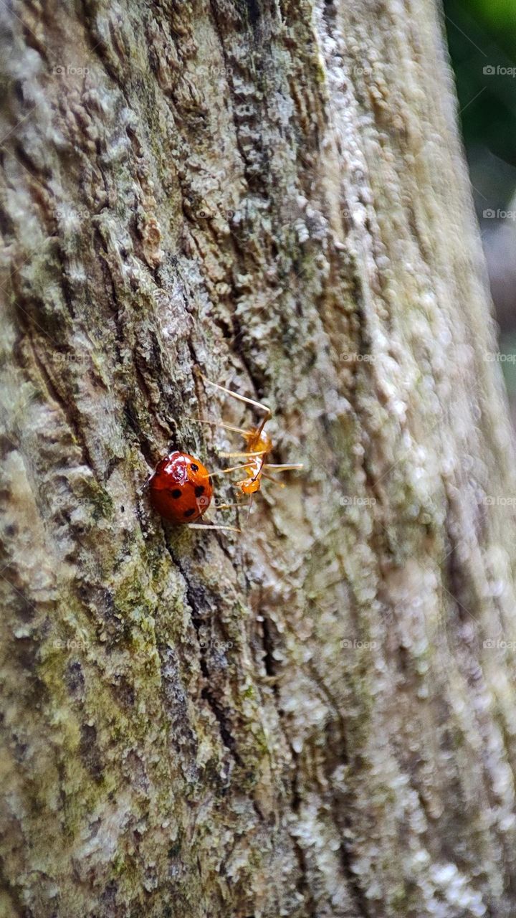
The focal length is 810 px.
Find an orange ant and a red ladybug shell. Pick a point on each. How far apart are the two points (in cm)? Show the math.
Orange ant: pixel (252, 448), depth ≈ 6.7 cm
Red ladybug shell: pixel (180, 488), depth ≈ 5.7 cm
Difference across the image ≈ 0.6 cm
Depth difference = 6.7 - 5.7 = 1.0 cm
Distance = √(difference across the image² + depth difference²) = √(0.6² + 1.0²) = 1.2 cm
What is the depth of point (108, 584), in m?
0.056
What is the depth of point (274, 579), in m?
0.066
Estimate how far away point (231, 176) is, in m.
0.065
